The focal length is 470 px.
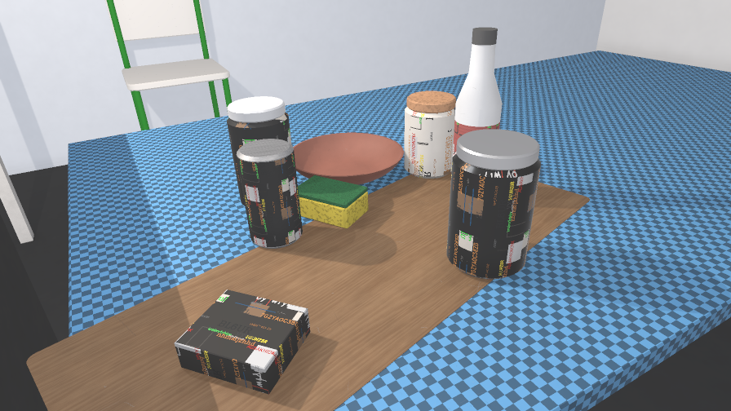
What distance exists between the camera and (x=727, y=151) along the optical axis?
80.9cm

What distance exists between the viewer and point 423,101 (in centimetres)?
69.8

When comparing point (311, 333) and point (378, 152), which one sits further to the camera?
point (378, 152)

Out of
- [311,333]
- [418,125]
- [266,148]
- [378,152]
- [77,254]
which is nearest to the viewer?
[311,333]

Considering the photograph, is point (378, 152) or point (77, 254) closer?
point (77, 254)

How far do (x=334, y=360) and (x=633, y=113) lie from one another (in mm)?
900

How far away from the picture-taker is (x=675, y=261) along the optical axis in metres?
0.54

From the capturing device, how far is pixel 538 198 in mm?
676

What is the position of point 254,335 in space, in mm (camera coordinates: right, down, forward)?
(-95, 112, 406)

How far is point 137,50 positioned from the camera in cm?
238.1

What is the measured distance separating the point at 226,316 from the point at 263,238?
15.5cm

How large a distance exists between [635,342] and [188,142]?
817mm

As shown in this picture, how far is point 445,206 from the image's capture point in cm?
66.3

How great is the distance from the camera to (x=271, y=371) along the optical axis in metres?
0.39

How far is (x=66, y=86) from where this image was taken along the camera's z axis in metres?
2.30

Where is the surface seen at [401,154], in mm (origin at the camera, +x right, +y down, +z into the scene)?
(57, -80, 739)

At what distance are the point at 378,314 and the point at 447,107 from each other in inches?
14.01

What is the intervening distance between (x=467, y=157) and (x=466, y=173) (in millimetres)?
15

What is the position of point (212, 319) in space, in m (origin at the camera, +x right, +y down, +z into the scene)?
(-0.138, 0.103, 0.426)

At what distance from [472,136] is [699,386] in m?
1.04

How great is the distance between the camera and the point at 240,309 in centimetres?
43.7

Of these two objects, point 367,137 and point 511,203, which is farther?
point 367,137

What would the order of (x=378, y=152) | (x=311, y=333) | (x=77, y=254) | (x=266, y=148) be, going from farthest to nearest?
1. (x=378, y=152)
2. (x=77, y=254)
3. (x=266, y=148)
4. (x=311, y=333)
